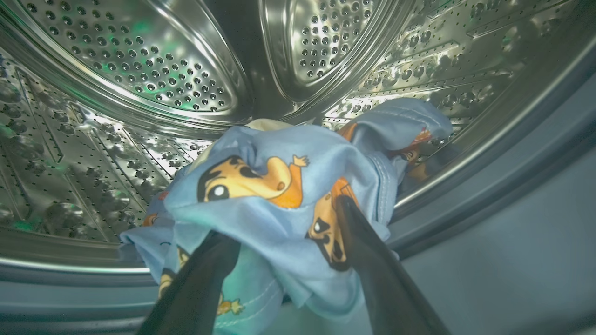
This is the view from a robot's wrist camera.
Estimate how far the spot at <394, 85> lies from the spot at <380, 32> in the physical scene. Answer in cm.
7.5
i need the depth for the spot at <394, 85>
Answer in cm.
27.3
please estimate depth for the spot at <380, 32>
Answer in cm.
28.6
